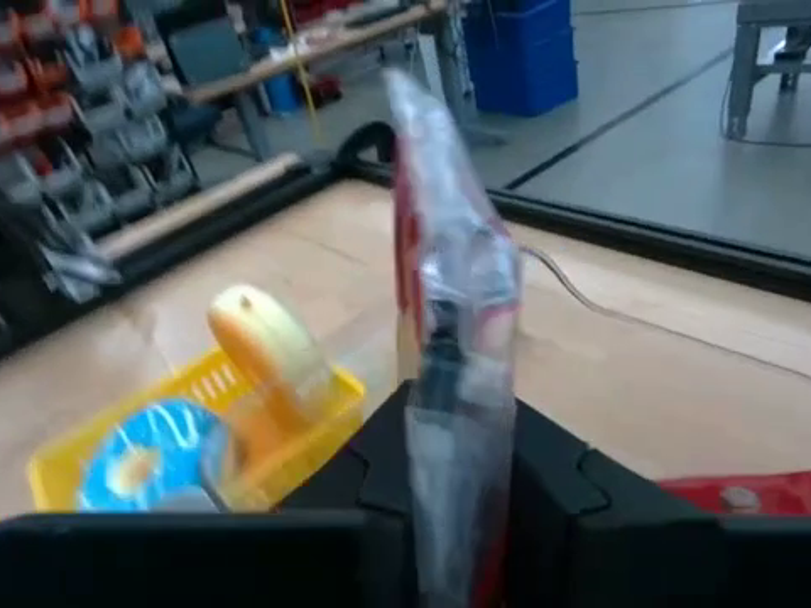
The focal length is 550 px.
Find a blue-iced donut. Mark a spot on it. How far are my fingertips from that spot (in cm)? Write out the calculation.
Where the fingertips would meet: pixel (445, 399), depth ≈ 10.9 cm
Blue-iced donut: pixel (166, 446), depth ≈ 25.9 cm
Forward = object depth − fingertip depth = 25.9 − 10.9 = 15.0 cm
Right of the fingertips ≈ -11.8 cm
Down from the fingertips ≈ 4.8 cm
Straight-line distance = √(forward² + right² + down²) = √(15.0² + (-11.8)² + 4.8²) = 19.7 cm
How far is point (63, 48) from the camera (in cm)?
169.9
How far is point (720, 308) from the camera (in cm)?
33.5
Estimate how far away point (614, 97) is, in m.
3.079
